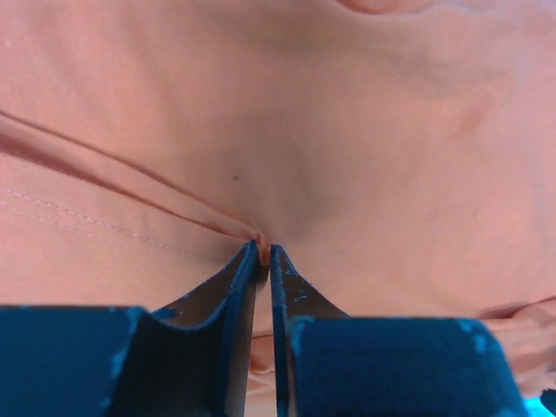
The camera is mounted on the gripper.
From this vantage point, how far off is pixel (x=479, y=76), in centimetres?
13.9 centimetres
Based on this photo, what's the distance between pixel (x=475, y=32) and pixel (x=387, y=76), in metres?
0.033 metres
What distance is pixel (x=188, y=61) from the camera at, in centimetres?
11.5 centimetres
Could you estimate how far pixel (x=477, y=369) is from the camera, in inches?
1.2 inches
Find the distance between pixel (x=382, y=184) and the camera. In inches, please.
6.3 inches
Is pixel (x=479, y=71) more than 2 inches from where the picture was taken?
yes
